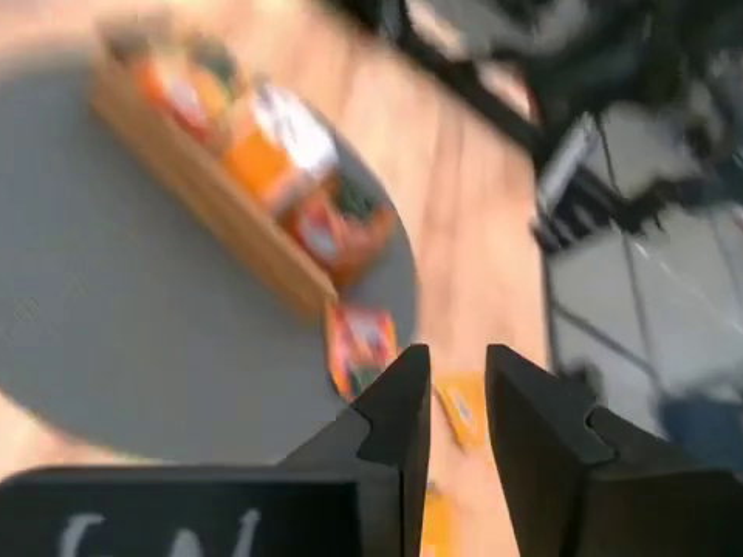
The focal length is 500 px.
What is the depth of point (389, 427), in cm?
6.8
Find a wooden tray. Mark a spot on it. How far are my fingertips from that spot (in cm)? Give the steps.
Where the fingertips would meet: pixel (460, 370), depth ≈ 11.0 cm
Wooden tray: pixel (178, 160), depth ≈ 36.2 cm
Ahead = object depth - fingertip depth = 36.2 - 11.0 = 25.2 cm
Right of the fingertips ≈ -18.1 cm
Down from the fingertips ≈ -10.8 cm
Total distance = √(ahead² + right² + down²) = √(25.2² + (-18.1)² + (-10.8)²) = 32.9 cm
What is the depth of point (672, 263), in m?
3.50
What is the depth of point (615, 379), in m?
2.32
